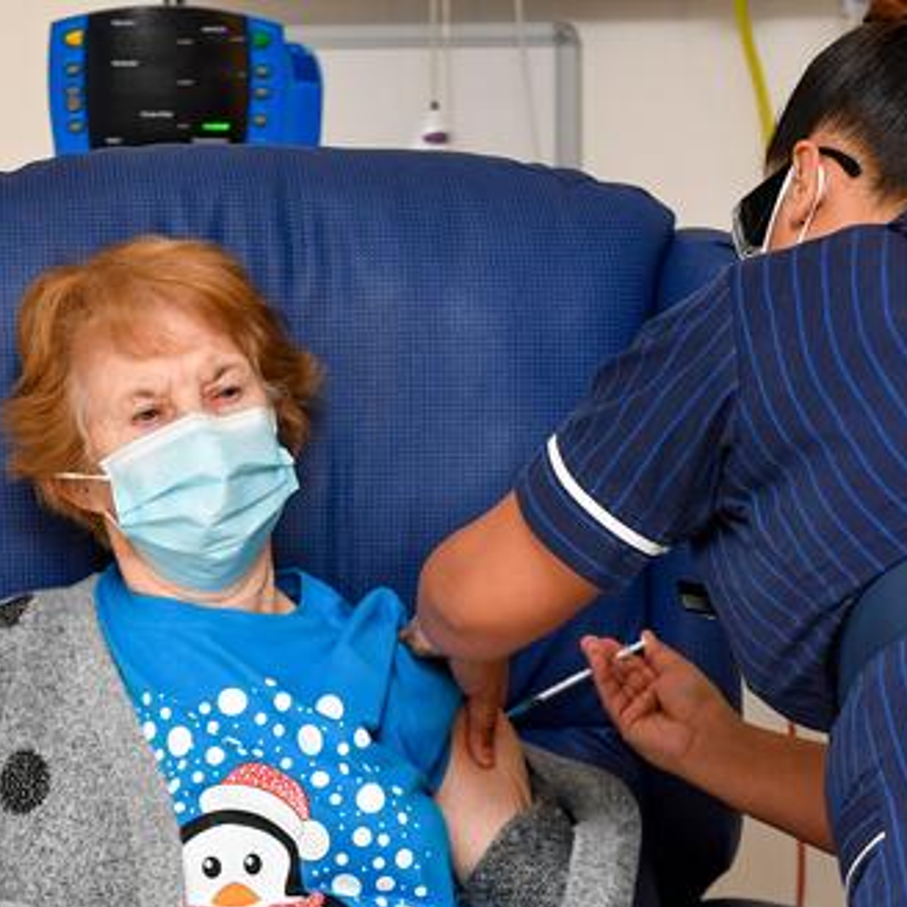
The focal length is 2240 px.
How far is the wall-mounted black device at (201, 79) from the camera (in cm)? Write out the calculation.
Edges: (46, 81), (322, 72)
Physical size ≈ 27.5 cm
Size in pixels = √((322 - 46)² + (81 - 72)²) = 276 px
Depth = focal length × physical size / size in pixels = 2240 × 27.5 / 276 = 223.2 cm
